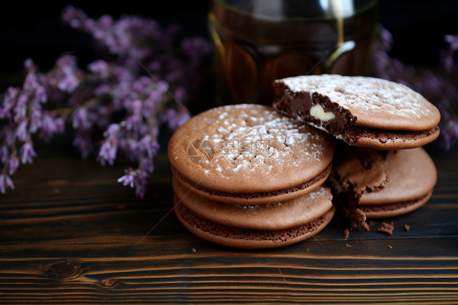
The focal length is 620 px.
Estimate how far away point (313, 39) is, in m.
0.315
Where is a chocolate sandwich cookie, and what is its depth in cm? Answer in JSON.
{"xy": [360, 109], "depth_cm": 26.0}
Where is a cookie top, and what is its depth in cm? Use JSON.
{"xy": [370, 101], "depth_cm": 27.0}
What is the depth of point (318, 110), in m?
0.277
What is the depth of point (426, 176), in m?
0.291
